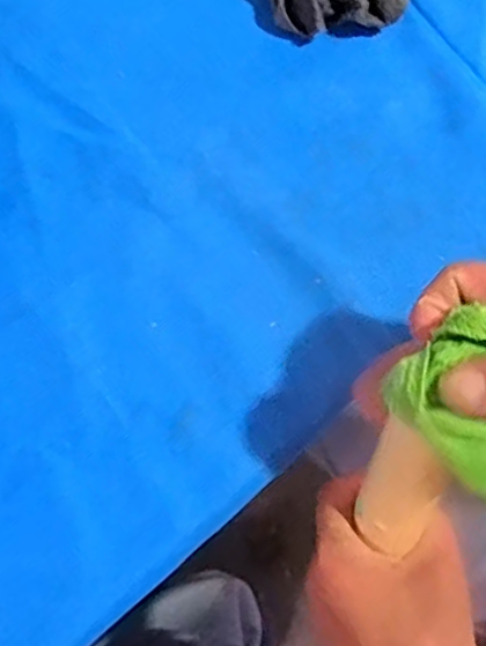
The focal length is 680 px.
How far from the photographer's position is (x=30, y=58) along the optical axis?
429mm

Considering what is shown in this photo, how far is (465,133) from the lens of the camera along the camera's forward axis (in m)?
0.38

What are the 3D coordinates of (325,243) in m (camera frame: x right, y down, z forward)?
(0.047, -0.045, 0.376)

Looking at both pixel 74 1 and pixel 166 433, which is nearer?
pixel 166 433

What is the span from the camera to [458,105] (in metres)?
0.38

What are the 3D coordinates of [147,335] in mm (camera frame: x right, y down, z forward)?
(-52, 6, 384)

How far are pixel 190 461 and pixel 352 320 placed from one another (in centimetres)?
11.1

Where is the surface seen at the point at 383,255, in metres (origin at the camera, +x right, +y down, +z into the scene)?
(0.078, -0.038, 0.371)

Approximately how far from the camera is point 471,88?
0.38 meters

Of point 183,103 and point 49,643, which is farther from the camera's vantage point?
point 183,103

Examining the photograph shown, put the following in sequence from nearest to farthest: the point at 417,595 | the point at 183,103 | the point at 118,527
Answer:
the point at 417,595 → the point at 118,527 → the point at 183,103

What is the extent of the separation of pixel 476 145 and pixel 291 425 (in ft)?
0.62

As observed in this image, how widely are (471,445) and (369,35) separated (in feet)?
0.85

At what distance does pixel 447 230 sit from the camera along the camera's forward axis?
14.57 inches

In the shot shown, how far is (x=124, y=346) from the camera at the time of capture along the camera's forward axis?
0.38 m

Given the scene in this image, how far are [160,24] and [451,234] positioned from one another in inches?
9.01

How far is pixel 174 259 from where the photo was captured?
0.39m

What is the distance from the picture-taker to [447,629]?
32.1cm

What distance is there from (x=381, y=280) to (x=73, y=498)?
194mm

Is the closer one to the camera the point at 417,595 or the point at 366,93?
the point at 417,595

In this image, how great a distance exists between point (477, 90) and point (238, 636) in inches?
25.49

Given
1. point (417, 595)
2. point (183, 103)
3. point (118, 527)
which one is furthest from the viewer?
point (183, 103)

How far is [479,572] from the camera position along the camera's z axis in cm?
42.6
